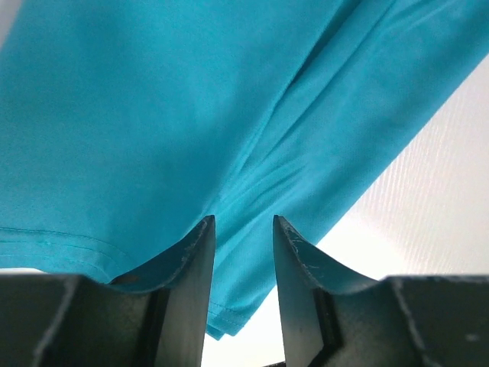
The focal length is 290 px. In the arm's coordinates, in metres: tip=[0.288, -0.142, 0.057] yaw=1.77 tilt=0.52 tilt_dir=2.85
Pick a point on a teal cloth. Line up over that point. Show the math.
Teal cloth: pixel (155, 115)
Where the gripper would land: (225, 192)
Offset right in the image: about -0.036 m
Offset up in the image: about 0.050 m
Image right, in the arm's axes = (cos(yaw), sin(yaw)) = (cos(1.77), sin(1.77)) = (-0.198, 0.980)
Image up, in the arm's axes = (-sin(yaw), cos(yaw)) = (-0.980, -0.198)
Move = offset right * image right + offset up * image up = -0.036 * (-0.198, 0.980) + 0.050 * (-0.980, -0.198) = (-0.042, -0.045) m
Goal = tip + move = (0.288, -0.142) + (-0.042, -0.045) = (0.246, -0.187) m
Length of the move = sqrt((-0.042)^2 + (-0.045)^2) = 0.062 m
Already lined up (within 0.02 m)? 0.062 >= 0.02, so no
